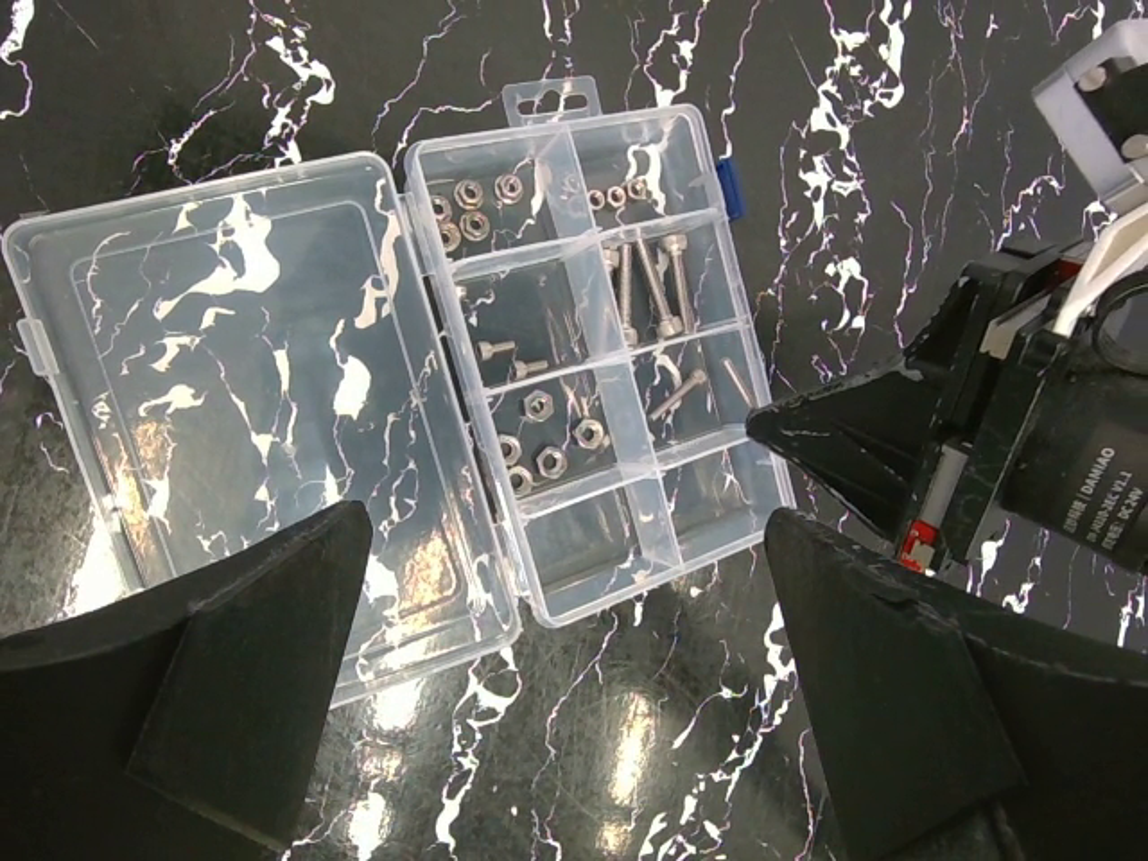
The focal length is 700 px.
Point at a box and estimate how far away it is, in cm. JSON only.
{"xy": [234, 341], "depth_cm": 27.4}
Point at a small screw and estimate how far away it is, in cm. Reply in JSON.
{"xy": [495, 348], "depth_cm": 31.0}
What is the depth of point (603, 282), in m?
0.294
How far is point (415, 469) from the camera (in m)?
0.300
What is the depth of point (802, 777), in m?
0.380
